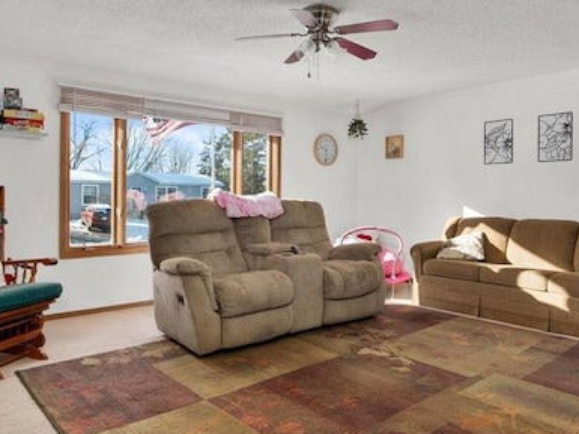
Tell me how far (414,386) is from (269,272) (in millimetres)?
1321

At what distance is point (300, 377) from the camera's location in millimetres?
2909

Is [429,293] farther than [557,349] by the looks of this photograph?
Yes

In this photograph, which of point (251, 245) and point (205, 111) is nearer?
point (251, 245)

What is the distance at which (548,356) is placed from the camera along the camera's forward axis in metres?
3.37

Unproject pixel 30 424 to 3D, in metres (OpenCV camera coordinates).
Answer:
(-1.22, 0.98, 2.30)

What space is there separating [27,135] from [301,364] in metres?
2.89

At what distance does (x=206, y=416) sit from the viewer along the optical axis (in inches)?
93.7

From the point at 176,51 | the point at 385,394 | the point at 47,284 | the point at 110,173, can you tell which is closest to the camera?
the point at 385,394

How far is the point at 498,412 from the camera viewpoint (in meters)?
2.48

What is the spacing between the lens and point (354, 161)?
6768mm

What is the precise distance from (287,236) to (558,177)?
267cm

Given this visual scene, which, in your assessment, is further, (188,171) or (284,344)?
(188,171)

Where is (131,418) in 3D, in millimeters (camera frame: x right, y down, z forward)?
(-762, 971, 2355)

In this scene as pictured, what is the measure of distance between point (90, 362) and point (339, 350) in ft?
5.39

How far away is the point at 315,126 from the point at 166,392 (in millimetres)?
4355

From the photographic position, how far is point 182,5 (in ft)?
10.1

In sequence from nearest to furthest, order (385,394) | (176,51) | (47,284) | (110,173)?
(385,394) < (47,284) < (176,51) < (110,173)

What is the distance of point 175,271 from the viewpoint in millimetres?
3229

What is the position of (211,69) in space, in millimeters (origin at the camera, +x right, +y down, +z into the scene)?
(-728, -1363, 4571)

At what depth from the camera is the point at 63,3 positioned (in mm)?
3040

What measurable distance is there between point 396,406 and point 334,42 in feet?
7.78

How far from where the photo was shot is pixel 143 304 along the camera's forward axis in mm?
4887
